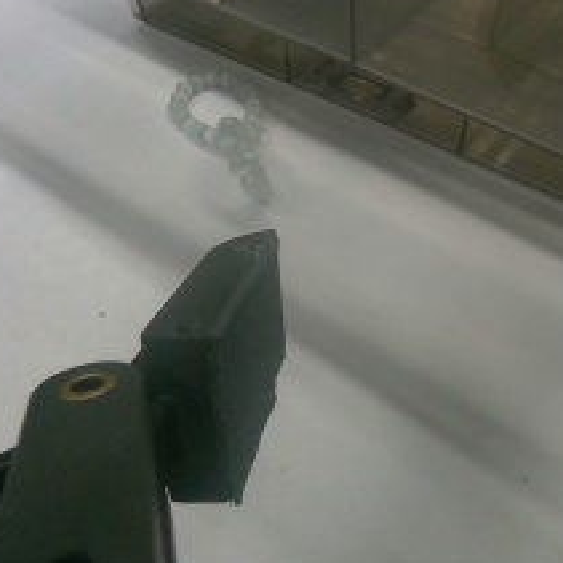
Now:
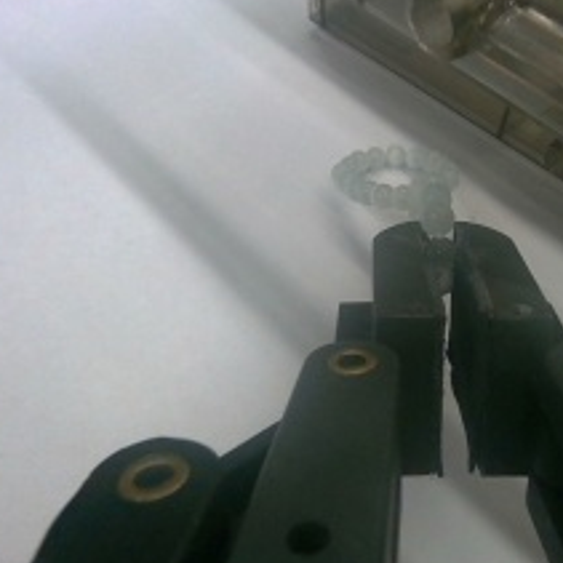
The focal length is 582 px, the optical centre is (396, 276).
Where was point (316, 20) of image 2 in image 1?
[139, 17]
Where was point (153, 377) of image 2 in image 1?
[11, 273]
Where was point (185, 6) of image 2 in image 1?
[26, 19]
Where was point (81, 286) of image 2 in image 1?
out of view
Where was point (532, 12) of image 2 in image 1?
out of view
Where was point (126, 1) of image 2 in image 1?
out of view
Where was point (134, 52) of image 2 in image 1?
out of view
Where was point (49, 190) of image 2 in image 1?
out of view
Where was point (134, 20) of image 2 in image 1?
out of view
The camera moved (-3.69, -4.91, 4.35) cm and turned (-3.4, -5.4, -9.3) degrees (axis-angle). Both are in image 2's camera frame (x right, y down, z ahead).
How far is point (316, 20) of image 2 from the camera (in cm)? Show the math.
Same point in image 1: (139, 17)
Lens distortion: small
With the camera's turn undone = (139, 17) rotated by (3.4, 5.4, 9.3) degrees = (242, -50)
Parallax in x = 242 - 316 = -74 px
Pixels from centre = 242 - 396 = -154 px
Depth = (focal length * move right - pixels from centre * move ahead) / parallax = (582 * (-3.69) - (-154) * 4.35) / (-74) = (-2147.58 - (-669.9)) / (-74) = -1477.68 / (-74) = 20.0 cm
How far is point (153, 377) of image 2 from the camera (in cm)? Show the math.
Same point in image 1: (11, 273)
Lens distortion: small
With the camera's turn undone = (11, 273) rotated by (3.4, 5.4, 9.3) degrees = (91, 185)
Parallax in y = 185 - 377 = -192 px
Pixels from centre = 185 - 276 = -91 px
Depth = (focal length * move down - pixels from centre * move ahead) / parallax = (582 * (-4.91) - (-91) * 4.35) / (-192) = (-2857.62 - (-395.85)) / (-192) = -2461.77 / (-192) = 12.8 cm
